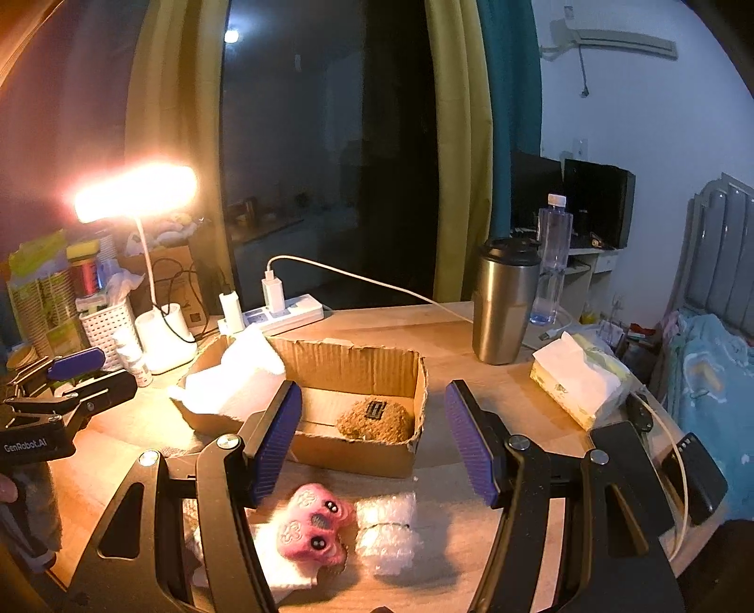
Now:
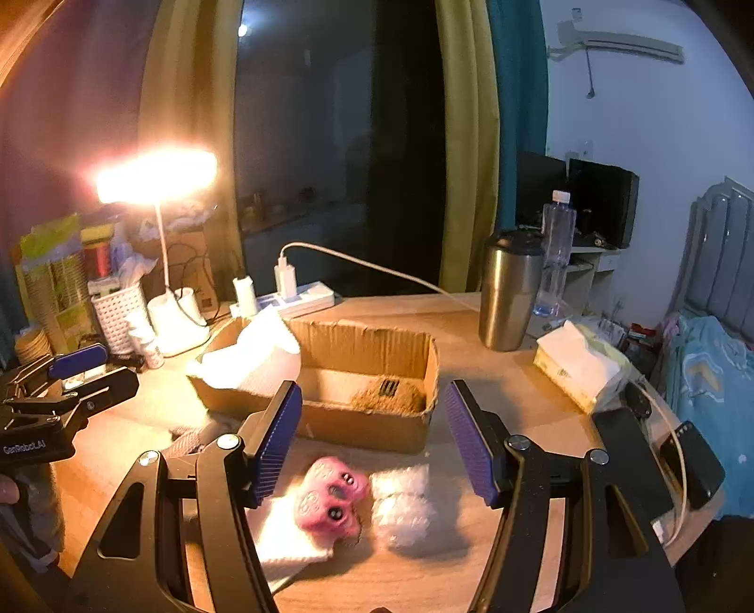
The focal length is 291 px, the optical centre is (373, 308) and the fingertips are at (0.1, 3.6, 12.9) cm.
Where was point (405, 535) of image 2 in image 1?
[390, 566]
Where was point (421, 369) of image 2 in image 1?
[410, 389]
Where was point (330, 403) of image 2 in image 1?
[315, 425]
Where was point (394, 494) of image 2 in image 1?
[378, 524]
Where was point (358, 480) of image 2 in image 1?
[343, 507]
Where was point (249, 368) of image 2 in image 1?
[230, 392]
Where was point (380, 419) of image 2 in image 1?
[365, 445]
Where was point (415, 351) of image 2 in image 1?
[403, 370]
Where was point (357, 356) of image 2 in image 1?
[344, 376]
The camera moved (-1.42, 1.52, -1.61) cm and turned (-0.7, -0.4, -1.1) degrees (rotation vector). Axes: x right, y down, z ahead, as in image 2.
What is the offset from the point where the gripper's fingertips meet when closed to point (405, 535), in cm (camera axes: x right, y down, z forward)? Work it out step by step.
In image 1: (390, 566)
Lens distortion: too large to triangulate
Depth ≈ 16.3 cm
Right of the camera ≈ 2.4 cm
Down from the camera ≈ 16.6 cm
Offset = (right, down, depth) - fingertips = (2.4, 16.6, 16.3) - (0.1, 3.6, 12.9) = (2.3, 13.0, 3.4) cm
Between the fingers? no
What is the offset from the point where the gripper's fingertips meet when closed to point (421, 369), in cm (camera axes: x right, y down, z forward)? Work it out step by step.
In image 1: (410, 389)
Lens distortion: small
Corrected for the turn = (410, 389) rotated by (0.7, 0.4, 1.1) degrees = (410, 386)
Parallax in y = 386 - 369 = 17 px
Pixels from centre = 386 - 308 = 78 px
Depth = (focal length · move down - pixels from centre · move ahead) / parallax = (291 · 1.52 - 78 · (-1.61)) / 17 = (442.32 - (-125.58)) / 17 = 567.9 / 17 = 33.4 cm
Right of the camera ≈ 5.6 cm
Down from the camera ≈ 7.3 cm
Offset = (right, down, depth) - fingertips = (5.6, 7.3, 33.4) - (0.1, 3.6, 12.9) = (5.5, 3.7, 20.5) cm
Between the fingers? no
